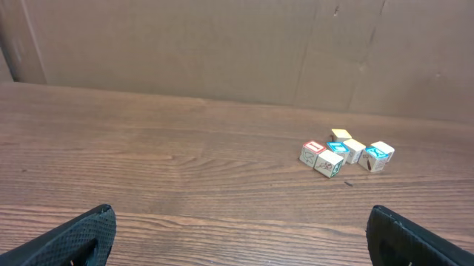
Operator: Which half of the picture would contain the pale whitish block at (x=328, y=165), right or left, after a flip that keeps the left and right edges where they are?
Robot: Right
Operator: Which side of the pale cube at (x=313, y=148) would you tap to send it toward the middle of the picture, right or left?
Robot: Right
